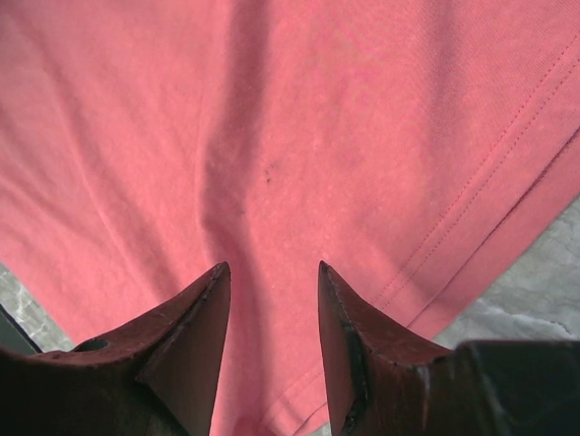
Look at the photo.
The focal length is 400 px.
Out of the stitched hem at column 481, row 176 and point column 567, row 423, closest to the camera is point column 567, row 423.
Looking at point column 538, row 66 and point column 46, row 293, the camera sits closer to point column 538, row 66.
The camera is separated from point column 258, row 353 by 24.4 cm.
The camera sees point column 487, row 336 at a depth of 18.6 cm.
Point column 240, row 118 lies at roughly 20.7 cm from the camera.
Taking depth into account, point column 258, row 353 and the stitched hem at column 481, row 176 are 16.1 cm apart.
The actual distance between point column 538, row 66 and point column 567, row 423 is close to 16.1 cm.
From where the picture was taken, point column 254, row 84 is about 20.3 cm away.
